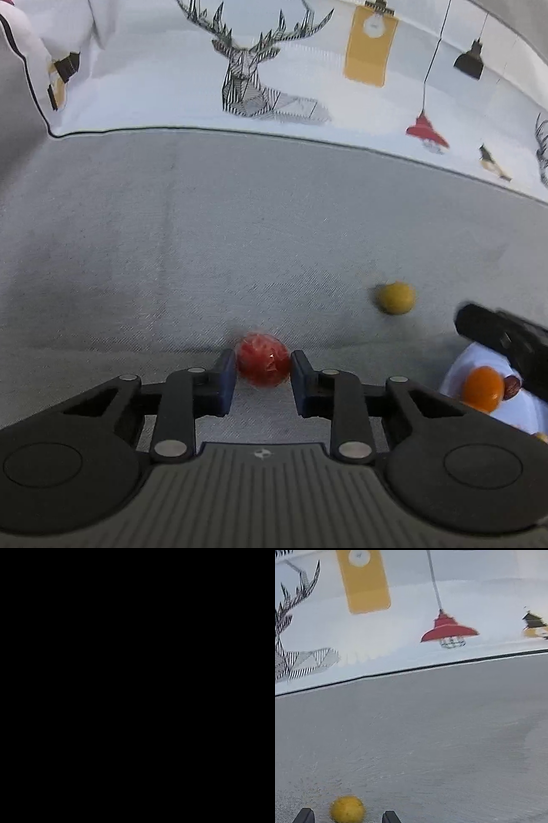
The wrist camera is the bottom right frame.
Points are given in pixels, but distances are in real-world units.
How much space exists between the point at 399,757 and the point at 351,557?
0.300 metres

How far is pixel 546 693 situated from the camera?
1.074ft

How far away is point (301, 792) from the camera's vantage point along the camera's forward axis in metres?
0.256

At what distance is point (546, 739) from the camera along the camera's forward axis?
281 mm

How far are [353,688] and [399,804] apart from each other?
16.2 centimetres

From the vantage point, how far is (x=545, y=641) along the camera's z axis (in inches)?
15.79

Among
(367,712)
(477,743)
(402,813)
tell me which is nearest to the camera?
(402,813)

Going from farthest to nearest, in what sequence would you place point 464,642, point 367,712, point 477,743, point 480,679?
point 464,642 > point 480,679 > point 367,712 > point 477,743

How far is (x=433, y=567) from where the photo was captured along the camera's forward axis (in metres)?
0.434

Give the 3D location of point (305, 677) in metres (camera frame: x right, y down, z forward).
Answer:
(-0.137, -0.014, 0.384)

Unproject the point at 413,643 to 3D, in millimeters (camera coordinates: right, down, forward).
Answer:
(4, -58, 416)

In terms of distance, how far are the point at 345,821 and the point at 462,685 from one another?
0.651ft

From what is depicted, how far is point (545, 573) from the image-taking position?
1.458 ft

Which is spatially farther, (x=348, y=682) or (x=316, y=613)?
(x=316, y=613)

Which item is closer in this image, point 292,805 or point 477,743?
point 292,805

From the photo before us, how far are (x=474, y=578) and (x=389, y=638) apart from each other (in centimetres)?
16.4

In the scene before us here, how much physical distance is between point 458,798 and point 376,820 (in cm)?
7.1

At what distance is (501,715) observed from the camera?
30.8cm

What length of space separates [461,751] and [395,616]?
0.777 feet

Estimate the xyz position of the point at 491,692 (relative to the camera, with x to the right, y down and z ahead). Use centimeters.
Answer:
(9.0, 0.5, 33.5)

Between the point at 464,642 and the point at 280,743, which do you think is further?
the point at 464,642

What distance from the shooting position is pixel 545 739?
28.0 cm

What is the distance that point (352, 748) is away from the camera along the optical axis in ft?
0.957
